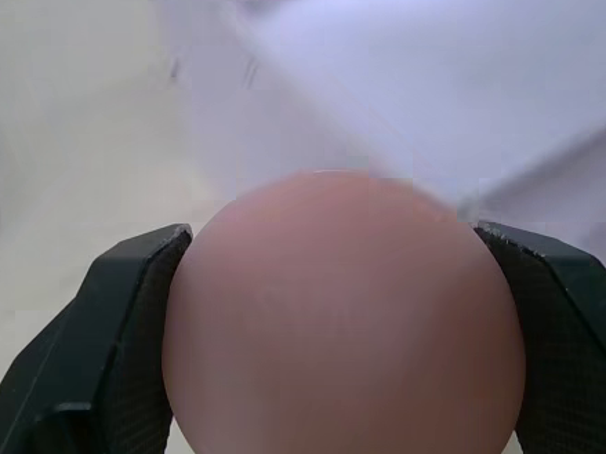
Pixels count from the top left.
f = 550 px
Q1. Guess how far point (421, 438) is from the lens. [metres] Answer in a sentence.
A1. In camera coordinates, point (421, 438) has a depth of 0.071 m.

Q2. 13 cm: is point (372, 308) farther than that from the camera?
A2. no

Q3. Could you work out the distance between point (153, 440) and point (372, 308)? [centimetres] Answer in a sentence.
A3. The real-world distance between point (153, 440) and point (372, 308) is approximately 3.5 cm.

